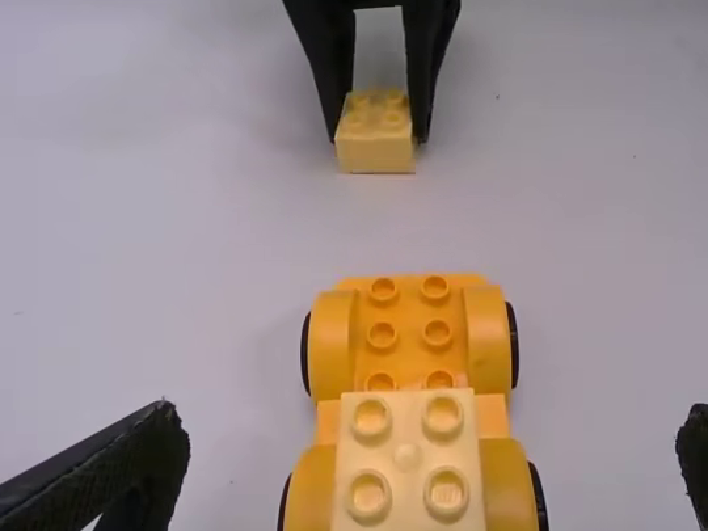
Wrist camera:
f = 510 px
wrist cam: the mounted block located at (x=409, y=485) above or below the jaws' center line, how far
Reply in plain English.
=> For the arm to point straight at the mounted block located at (x=409, y=485), its up/down shift in the gripper's own frame is 2.0 centimeters down.
how much left or right till im lined up with the mounted block located at (x=409, y=485)
Reply in plain English.
=> The lateral offset of the mounted block located at (x=409, y=485) from the gripper fingertips is 0.4 centimeters left.
Guess how far the mounted block located at (x=409, y=485) is from the lens. Reply in plain English.
=> In this image, the depth of the mounted block located at (x=409, y=485) is roughly 10.8 centimeters.
